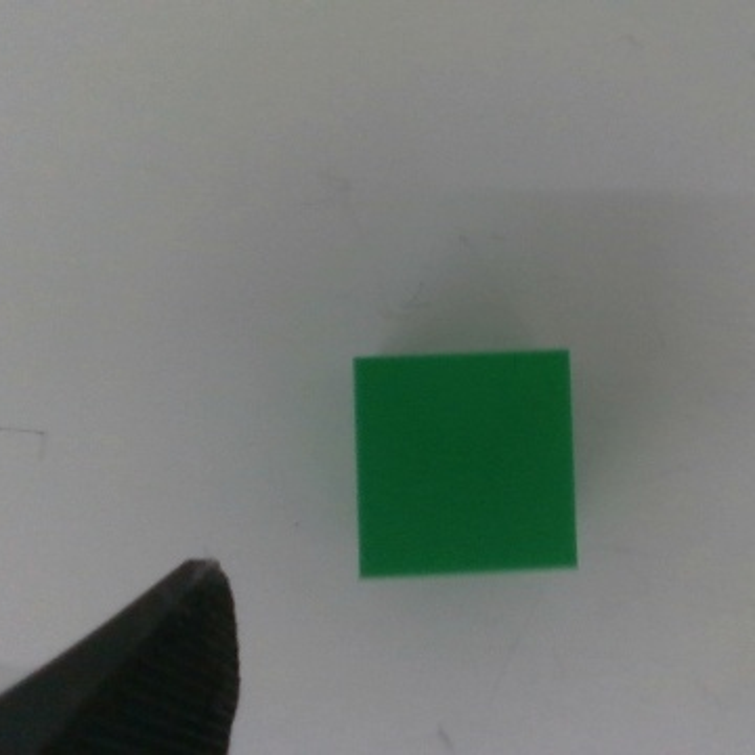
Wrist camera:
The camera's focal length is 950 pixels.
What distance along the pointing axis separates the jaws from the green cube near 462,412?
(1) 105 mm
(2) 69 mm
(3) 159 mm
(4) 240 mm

1

